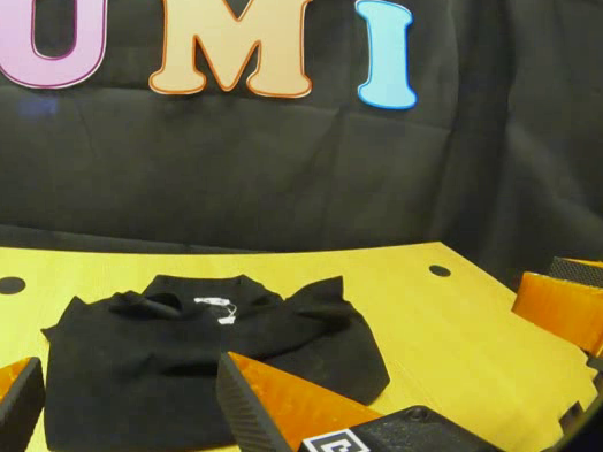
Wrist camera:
(1) how far away is the black garment seen at (198,358) from the camera in this shot
(Unit: centimetres) Digits only.
Solution: 35.0
(2) Along the viewing direction, how far away is point (310,342), in centimetres? Digits only.
Solution: 42.8
(3) Between point (97,46) and point (1,318), what's closest to the camera?
Solution: point (1,318)
(4) Give me the range from the camera to point (407,298). (Unit: centimetres) Digits only.
Solution: 61.2
(5) Point (193,415) vs point (112,223): is the first one nearer the camera?
Solution: Yes
(6) What's the length of the vector from point (407,298) to point (193,415), in centimetres? Digits only.
Solution: 42.5
(7) In this picture, how far from the camera is point (231,97), in centimetres? Digits only.
Solution: 69.3
